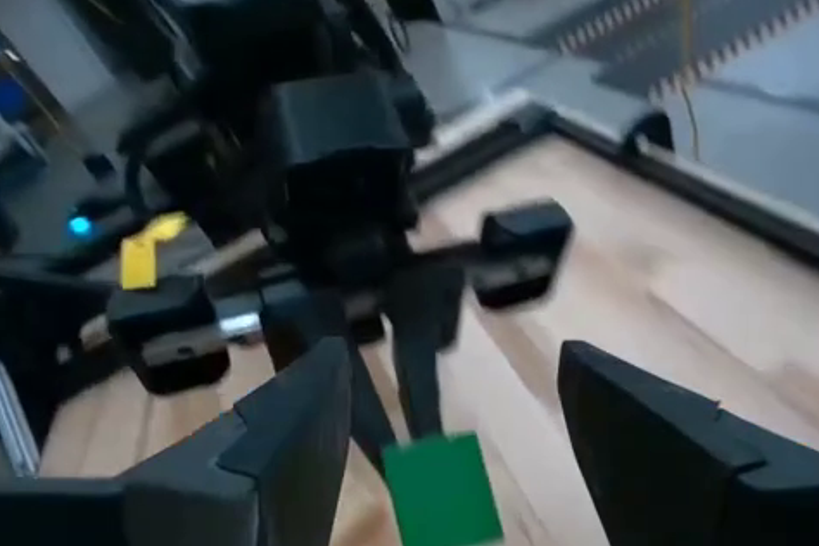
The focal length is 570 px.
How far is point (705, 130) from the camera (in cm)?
215.3
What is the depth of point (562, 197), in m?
0.618
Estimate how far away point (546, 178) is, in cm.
65.9
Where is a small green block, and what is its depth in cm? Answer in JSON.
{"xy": [439, 484], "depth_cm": 15.8}
